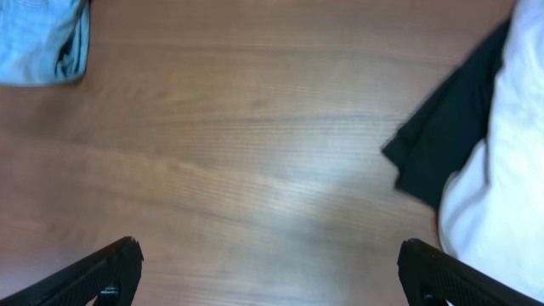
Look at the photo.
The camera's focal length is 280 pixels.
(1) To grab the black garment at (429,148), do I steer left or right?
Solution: That's right.
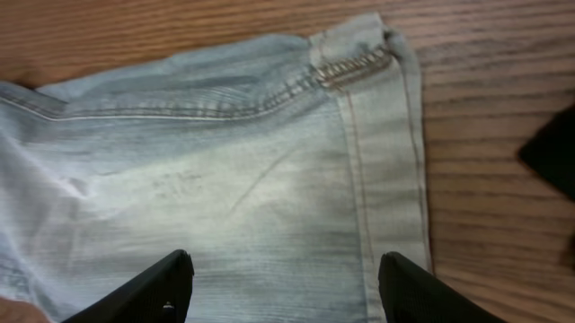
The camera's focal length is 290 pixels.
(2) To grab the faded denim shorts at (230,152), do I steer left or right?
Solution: That's left.
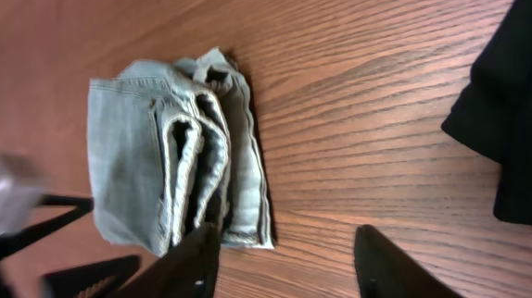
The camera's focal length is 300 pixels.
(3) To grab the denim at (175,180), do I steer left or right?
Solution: That's left.
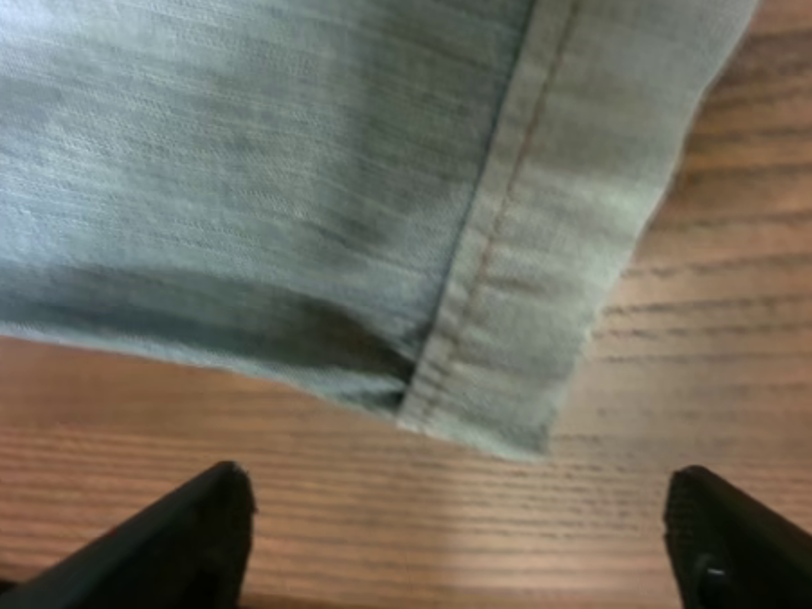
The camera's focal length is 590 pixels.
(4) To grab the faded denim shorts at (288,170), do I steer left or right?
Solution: That's left.
